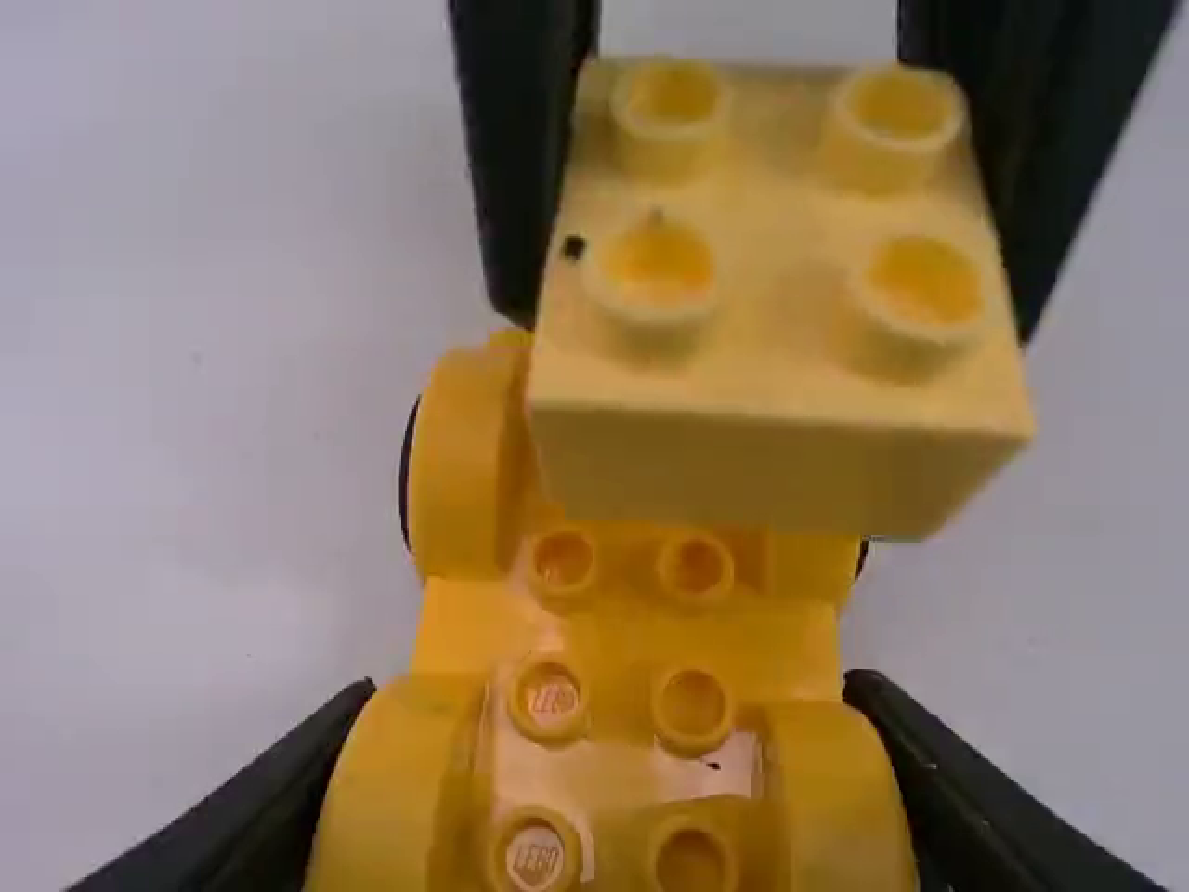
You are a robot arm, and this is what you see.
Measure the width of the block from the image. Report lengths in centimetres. 3.3 centimetres
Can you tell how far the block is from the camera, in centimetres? 5.2 centimetres
